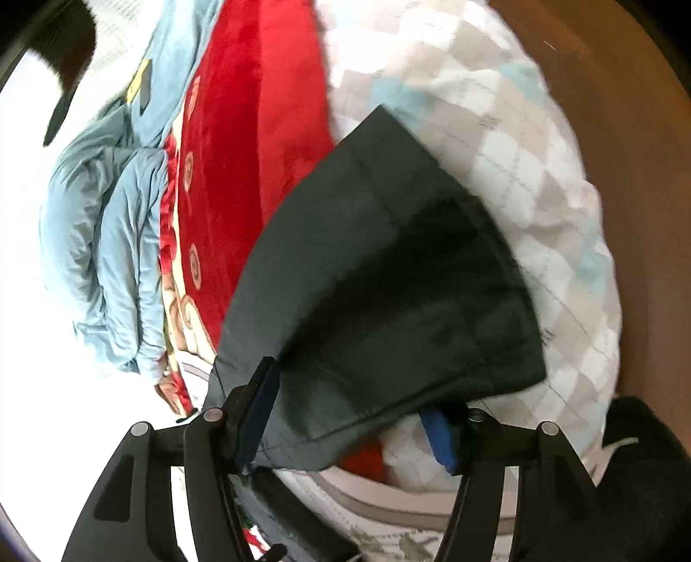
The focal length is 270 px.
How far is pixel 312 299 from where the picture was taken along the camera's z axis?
10.9cm

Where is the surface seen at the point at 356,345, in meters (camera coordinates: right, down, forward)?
(0.004, 0.023, 0.105)

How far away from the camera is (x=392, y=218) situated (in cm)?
8.9

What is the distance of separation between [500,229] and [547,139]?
0.126 feet

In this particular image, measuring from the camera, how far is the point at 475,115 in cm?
7.3

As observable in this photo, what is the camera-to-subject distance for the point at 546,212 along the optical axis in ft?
0.211

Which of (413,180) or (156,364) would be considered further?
(156,364)

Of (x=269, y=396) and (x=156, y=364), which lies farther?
(x=156, y=364)

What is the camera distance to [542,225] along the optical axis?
66 mm

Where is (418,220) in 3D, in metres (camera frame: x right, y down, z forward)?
(0.024, -0.023, 0.084)

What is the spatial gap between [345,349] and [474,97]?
0.115 m

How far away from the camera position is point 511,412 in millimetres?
82

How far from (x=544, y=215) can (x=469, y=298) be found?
3.9 centimetres

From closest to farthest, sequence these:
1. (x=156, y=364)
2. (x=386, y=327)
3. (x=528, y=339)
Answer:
(x=528, y=339), (x=386, y=327), (x=156, y=364)

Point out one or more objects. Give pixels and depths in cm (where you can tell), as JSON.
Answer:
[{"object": "checked bedsheet", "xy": [497, 129], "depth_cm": 6.9}, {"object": "brown wooden floor", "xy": [639, 129]}, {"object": "red patterned blanket", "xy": [259, 107]}, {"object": "light blue garment", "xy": [108, 241]}]

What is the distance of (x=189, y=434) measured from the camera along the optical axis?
2.41 inches

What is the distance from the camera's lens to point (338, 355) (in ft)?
0.358

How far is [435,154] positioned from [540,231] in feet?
0.159
